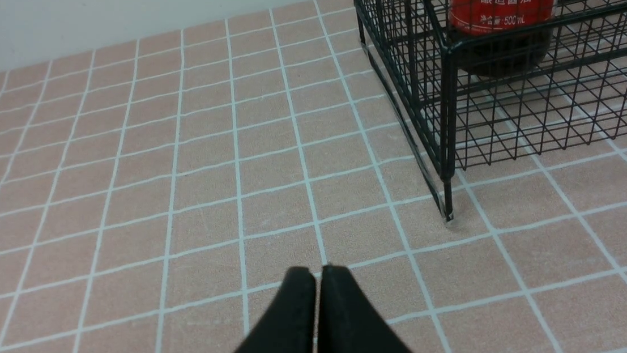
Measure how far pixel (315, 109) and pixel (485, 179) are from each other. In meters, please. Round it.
0.15 m
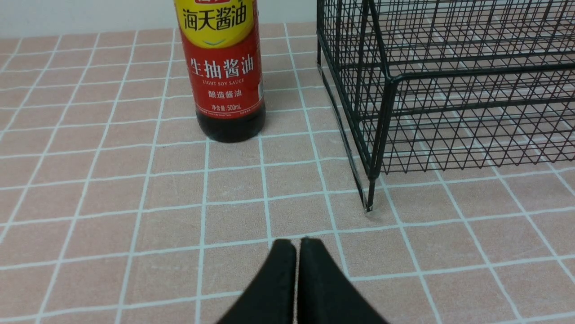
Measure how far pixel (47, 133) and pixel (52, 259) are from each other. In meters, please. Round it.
0.15 m
